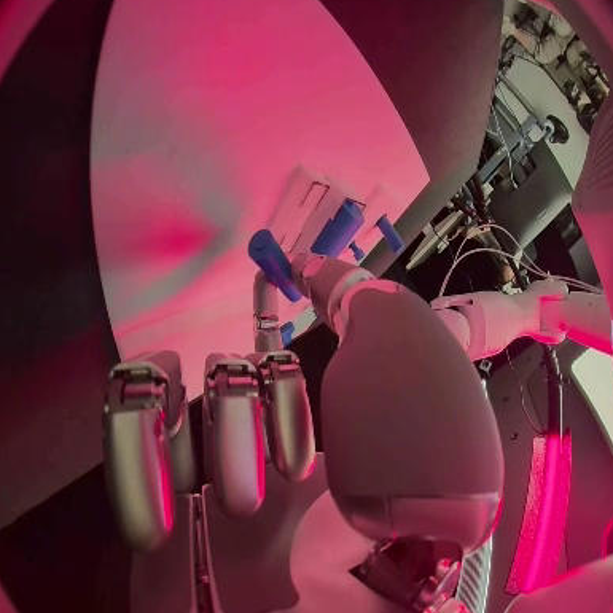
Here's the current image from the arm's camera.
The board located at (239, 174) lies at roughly 10.4 cm from the camera.
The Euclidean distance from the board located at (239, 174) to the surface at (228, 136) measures 2.1 cm.
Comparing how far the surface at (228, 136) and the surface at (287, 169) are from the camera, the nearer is the surface at (228, 136).
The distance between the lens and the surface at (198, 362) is 23.2 cm.
